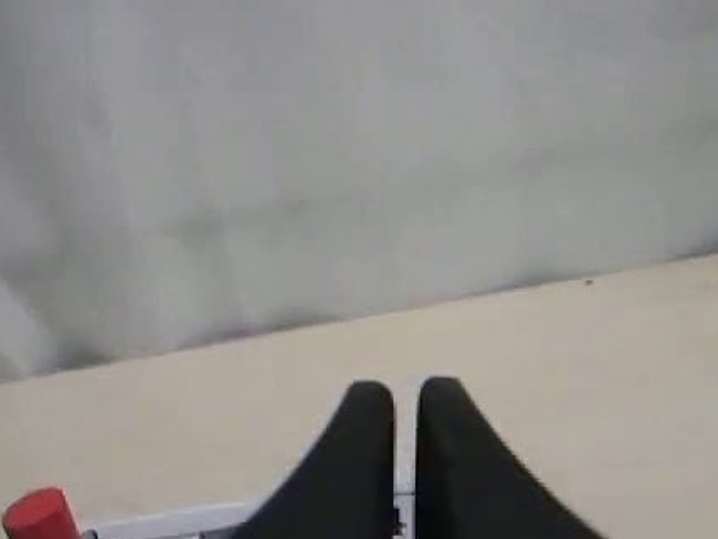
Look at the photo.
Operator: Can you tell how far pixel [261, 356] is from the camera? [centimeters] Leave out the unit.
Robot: 71
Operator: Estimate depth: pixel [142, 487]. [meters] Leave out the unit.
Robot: 0.56
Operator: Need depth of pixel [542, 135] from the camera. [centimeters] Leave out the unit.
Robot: 68
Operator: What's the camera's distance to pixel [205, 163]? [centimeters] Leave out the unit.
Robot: 69
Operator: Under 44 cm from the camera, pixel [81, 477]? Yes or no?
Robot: no
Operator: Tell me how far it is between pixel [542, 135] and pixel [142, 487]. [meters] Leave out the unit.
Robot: 0.41
